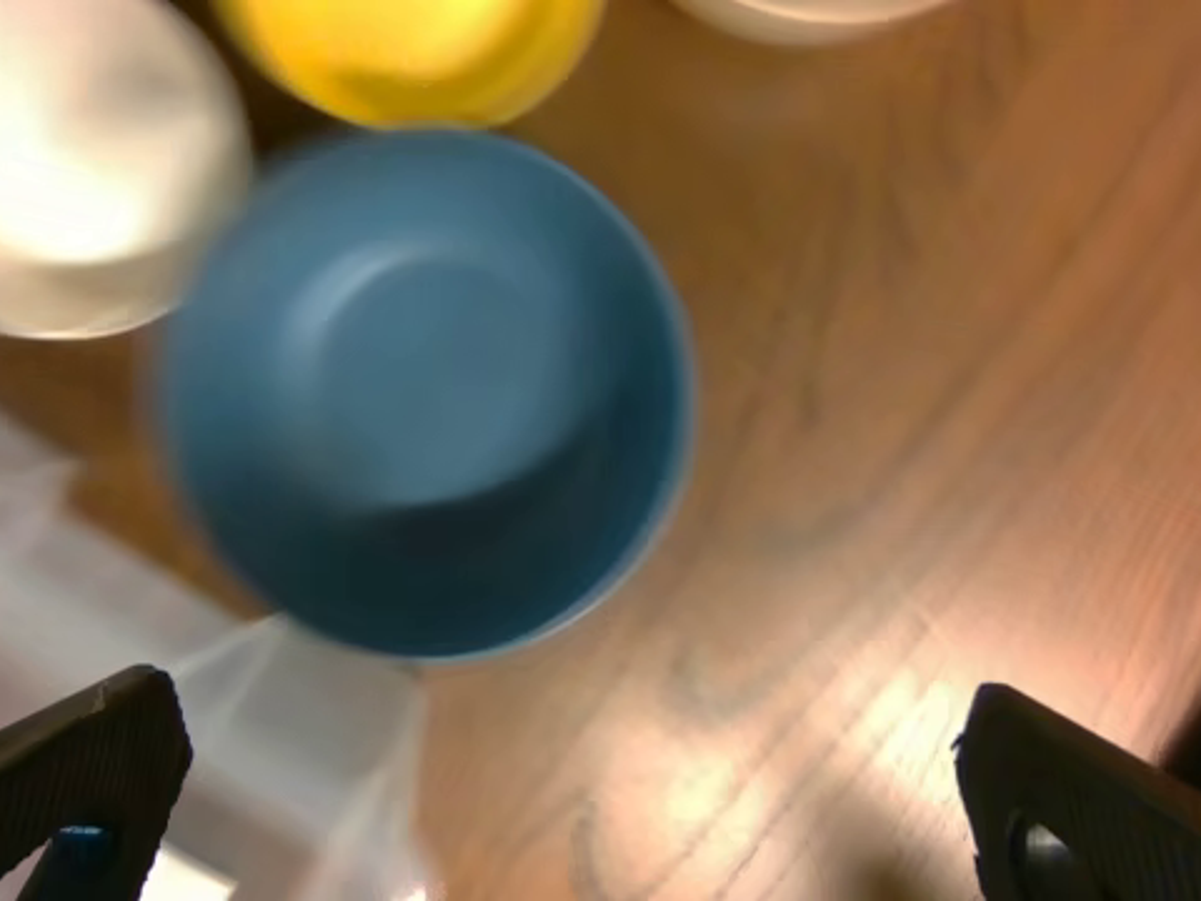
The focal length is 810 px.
Estimate the blue cup at <426, 374>'s real width, not how big it looks in the image. Answer in centimeters. A rough figure will do. Answer: Around 17 centimeters across.
